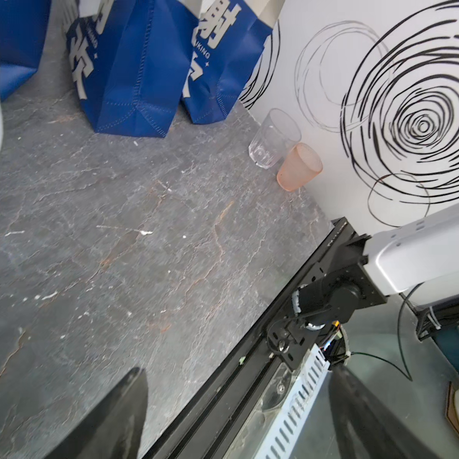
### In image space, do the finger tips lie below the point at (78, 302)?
yes

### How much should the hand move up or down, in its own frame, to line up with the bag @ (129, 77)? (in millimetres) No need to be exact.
up by 106

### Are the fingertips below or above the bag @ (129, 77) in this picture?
below

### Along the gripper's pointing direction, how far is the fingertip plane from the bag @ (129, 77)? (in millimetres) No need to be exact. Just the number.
321

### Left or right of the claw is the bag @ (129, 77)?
left

